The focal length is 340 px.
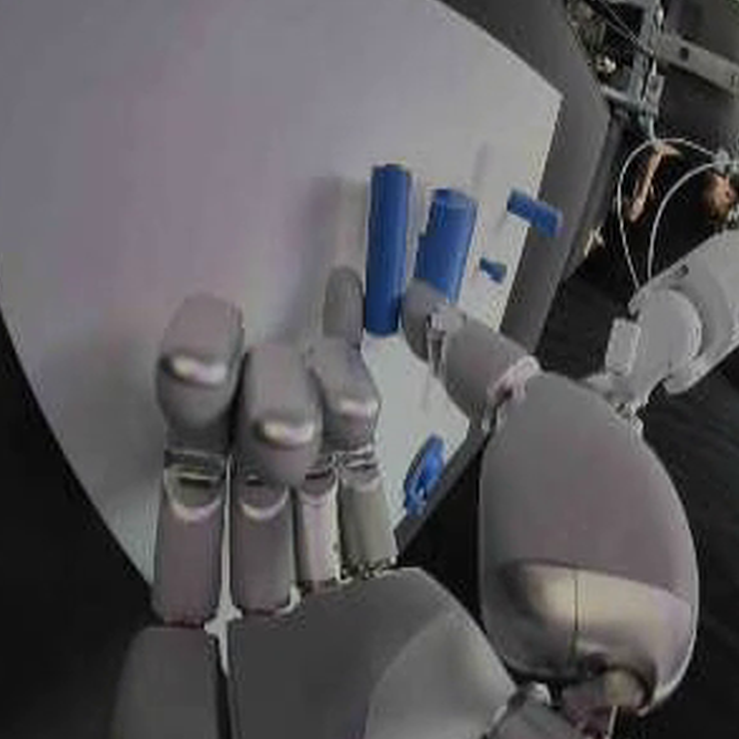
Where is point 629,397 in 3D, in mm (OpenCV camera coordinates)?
(297, 25, 317)

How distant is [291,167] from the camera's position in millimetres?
106

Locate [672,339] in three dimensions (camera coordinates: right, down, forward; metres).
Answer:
(0.332, -0.029, 0.280)

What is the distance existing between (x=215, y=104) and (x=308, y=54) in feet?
0.112

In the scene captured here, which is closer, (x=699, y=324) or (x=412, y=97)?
(x=412, y=97)

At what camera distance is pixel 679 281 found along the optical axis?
29.2 cm

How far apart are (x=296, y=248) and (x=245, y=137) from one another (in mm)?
40

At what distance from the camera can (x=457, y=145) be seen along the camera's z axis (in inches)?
6.59

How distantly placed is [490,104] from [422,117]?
0.070 m

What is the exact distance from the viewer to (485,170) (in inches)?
7.92

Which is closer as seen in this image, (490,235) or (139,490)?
(139,490)

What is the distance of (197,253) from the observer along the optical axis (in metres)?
0.095

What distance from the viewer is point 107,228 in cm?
7.1

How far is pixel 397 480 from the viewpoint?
317 millimetres

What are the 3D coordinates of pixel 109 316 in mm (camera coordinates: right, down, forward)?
(-74, -12, 80)

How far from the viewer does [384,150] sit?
0.133m

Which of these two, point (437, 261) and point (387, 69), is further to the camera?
point (437, 261)

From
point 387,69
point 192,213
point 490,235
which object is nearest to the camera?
point 192,213

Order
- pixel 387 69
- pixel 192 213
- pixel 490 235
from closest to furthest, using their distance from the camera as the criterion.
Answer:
pixel 192 213 → pixel 387 69 → pixel 490 235

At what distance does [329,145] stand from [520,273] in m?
0.328

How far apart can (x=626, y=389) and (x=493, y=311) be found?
18.0 centimetres

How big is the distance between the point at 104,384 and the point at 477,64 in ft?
0.671

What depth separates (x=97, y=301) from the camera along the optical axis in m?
0.076
